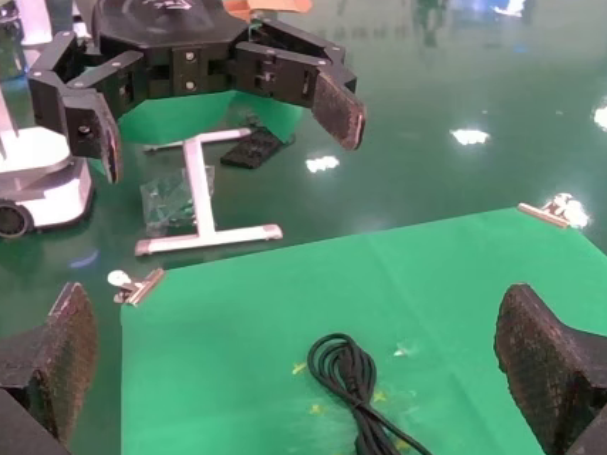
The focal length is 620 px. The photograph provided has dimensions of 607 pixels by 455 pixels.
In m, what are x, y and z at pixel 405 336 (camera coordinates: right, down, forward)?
(0.108, 0.116, 0.666)

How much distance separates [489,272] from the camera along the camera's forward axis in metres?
0.77

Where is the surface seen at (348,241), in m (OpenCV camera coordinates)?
(0.058, 0.019, 0.827)

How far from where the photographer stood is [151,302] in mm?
711

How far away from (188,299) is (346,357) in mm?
207

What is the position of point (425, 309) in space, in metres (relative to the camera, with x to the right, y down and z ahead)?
(0.135, 0.092, 0.705)

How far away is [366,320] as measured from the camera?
27.06 inches

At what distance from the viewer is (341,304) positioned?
0.71m

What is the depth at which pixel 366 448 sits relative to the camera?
1.717ft

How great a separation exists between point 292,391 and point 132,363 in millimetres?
169

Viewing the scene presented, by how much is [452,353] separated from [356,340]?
0.10 metres

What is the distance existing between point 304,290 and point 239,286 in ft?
0.26

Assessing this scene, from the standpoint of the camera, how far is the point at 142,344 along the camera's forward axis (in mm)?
649

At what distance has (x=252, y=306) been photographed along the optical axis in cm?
70.6

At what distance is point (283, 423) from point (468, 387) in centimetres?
18.3

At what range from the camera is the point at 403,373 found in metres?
0.62

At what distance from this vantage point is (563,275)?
0.76m

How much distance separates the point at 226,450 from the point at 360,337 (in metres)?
0.20

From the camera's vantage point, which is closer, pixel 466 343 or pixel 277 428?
pixel 277 428
